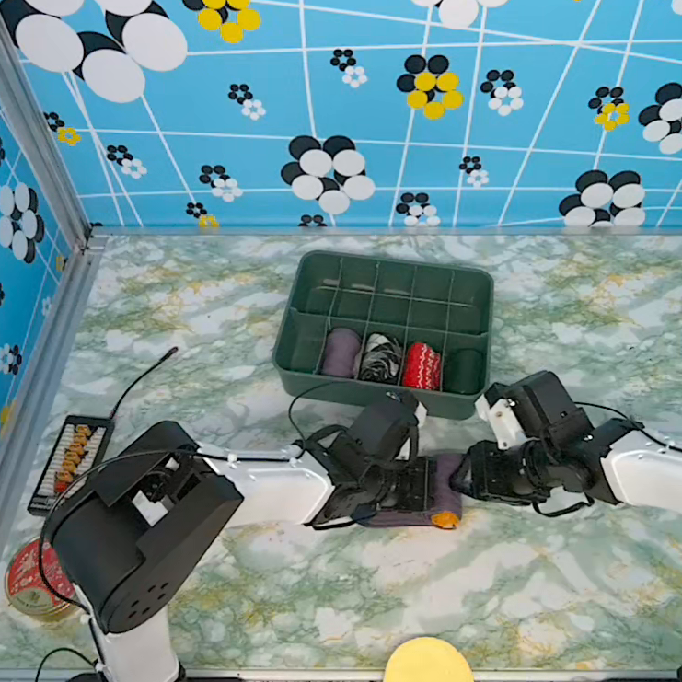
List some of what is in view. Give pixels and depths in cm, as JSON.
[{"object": "green compartment tray", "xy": [417, 329], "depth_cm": 100.8}, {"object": "black antenna cable", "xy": [171, 352], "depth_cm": 106.2}, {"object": "purple rolled sock", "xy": [342, 343], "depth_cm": 99.8}, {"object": "black white rolled sock", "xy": [381, 356], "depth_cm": 97.8}, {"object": "green rolled sock", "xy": [462, 361], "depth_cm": 98.7}]
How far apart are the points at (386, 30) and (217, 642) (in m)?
0.84
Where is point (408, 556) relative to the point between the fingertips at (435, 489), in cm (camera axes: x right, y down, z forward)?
-4.0, 7.4, -4.1
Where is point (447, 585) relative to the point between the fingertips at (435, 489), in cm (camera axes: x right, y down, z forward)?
0.8, 10.2, -6.5
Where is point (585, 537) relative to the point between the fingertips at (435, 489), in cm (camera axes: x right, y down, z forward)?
19.2, 5.5, -2.8
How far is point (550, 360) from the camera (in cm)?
105.4
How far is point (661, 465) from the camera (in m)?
0.59
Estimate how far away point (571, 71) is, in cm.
102.6
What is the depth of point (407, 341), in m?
1.00
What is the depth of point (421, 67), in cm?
102.8
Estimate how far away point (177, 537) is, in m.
0.47
